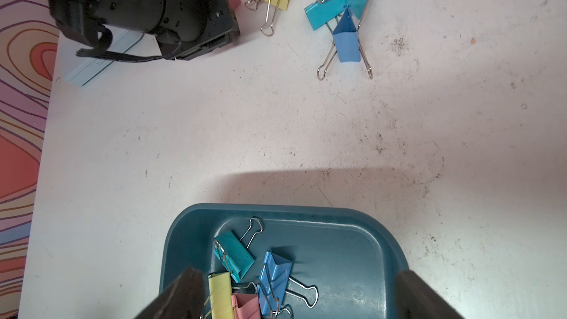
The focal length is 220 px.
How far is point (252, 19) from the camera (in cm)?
33.0
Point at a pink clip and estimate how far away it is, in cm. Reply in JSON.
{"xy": [246, 310], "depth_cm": 24.7}
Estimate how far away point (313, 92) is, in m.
0.279
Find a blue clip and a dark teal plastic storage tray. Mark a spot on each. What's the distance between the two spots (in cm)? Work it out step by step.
Blue clip: at (344, 33), depth ≈ 23.1 cm
Dark teal plastic storage tray: at (346, 256), depth ≈ 23.6 cm
Difference in the image plane ≈ 22.1 cm
Depth difference = 23.6 - 23.1 = 0.5 cm
Straight-line distance = sqrt(difference in the image plane^2 + depth difference^2) = sqrt(22.1^2 + 0.5^2) = 22.1 cm
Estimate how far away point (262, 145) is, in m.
0.291
